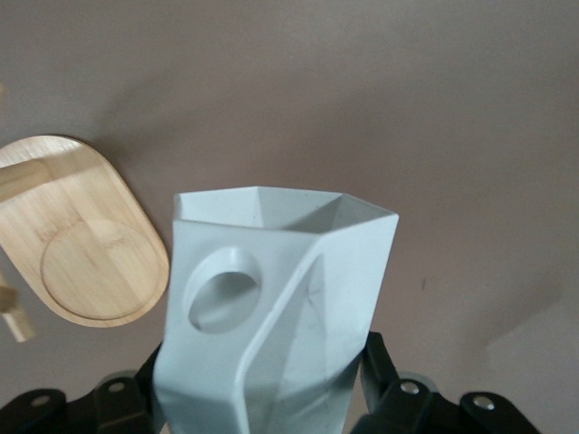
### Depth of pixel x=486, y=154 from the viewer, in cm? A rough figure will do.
I'd estimate 50 centimeters.

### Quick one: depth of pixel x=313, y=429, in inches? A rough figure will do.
6 inches from the camera.

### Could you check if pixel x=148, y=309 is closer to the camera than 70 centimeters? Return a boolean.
true

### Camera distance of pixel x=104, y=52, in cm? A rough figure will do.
36 centimeters, roughly.

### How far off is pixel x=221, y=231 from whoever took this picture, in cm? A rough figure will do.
Its depth is about 12 centimeters.

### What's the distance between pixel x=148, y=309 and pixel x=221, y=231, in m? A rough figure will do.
Roughly 0.35 meters.

